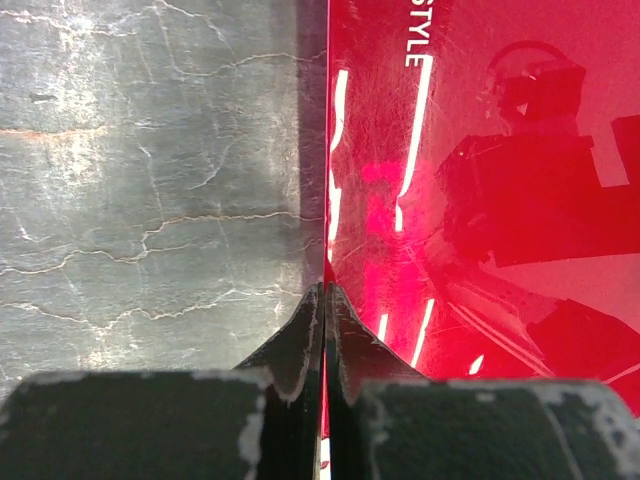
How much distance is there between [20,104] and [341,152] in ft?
0.302

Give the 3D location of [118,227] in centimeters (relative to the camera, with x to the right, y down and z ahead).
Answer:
(-6.3, -0.4, 13.8)

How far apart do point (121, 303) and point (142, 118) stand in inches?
2.53

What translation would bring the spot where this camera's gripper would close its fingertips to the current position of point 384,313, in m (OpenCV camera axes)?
(0.026, 0.012, 0.035)

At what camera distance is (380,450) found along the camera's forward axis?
3.0 cm

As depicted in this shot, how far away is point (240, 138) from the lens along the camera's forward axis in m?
0.136

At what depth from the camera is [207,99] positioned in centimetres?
12.8

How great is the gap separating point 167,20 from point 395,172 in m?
0.086

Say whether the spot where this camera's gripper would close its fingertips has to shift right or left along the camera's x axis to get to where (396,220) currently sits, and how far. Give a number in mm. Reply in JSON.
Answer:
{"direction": "right", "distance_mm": 27}

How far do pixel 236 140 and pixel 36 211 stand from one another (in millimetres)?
62

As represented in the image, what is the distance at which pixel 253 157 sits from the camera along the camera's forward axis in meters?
0.140

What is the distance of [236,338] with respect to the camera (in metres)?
0.170

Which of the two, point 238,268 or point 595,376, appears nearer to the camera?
point 238,268

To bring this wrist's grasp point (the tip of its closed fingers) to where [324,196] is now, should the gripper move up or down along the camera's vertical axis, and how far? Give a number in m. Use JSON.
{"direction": "up", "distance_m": 0.034}

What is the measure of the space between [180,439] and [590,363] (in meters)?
0.283

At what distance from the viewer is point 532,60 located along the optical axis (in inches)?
5.89

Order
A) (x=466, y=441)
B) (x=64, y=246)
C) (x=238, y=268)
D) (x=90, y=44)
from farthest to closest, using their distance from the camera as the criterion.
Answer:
(x=238, y=268), (x=64, y=246), (x=90, y=44), (x=466, y=441)

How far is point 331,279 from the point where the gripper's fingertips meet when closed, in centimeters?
2.1

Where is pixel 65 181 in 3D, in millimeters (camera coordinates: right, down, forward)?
(-74, -17, 127)

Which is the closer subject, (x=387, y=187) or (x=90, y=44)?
(x=90, y=44)

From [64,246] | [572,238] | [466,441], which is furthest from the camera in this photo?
[572,238]

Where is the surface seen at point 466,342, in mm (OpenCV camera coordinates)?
(71, 50, 208)

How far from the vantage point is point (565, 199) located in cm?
18.4

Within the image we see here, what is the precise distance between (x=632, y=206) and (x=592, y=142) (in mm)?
49

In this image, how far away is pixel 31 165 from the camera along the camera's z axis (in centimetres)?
12.3

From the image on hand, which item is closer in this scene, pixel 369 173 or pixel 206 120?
pixel 206 120

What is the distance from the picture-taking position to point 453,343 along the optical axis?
0.206m
